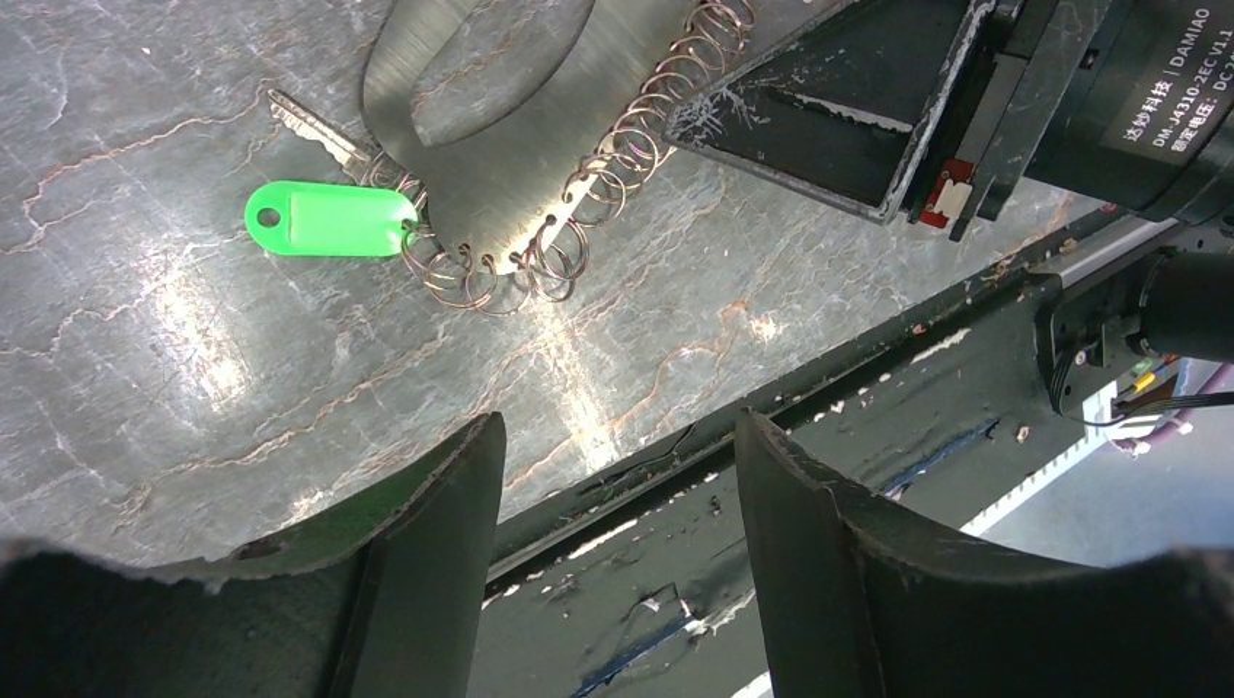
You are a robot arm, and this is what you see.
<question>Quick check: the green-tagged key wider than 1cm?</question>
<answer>yes</answer>
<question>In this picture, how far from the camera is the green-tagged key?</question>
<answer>18cm</answer>
